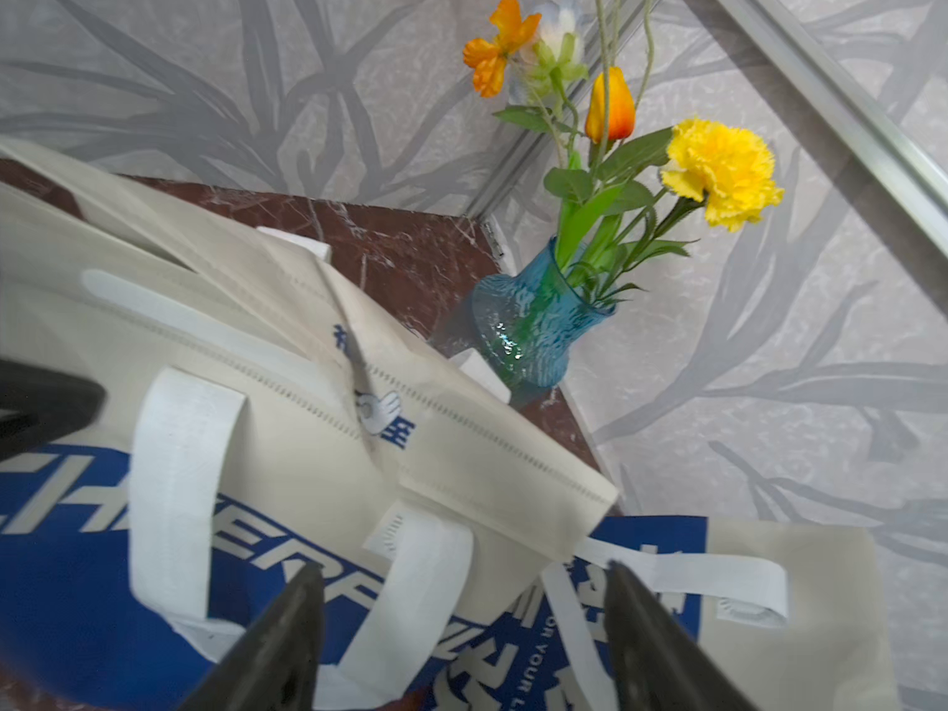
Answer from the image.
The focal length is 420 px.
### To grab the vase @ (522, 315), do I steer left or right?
right

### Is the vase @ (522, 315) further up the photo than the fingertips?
yes

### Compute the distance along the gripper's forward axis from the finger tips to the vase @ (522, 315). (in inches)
11.5 inches

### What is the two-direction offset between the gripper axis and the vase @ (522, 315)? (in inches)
right: 2.1 inches and down: 2.5 inches

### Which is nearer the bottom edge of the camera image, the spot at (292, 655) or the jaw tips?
the spot at (292, 655)

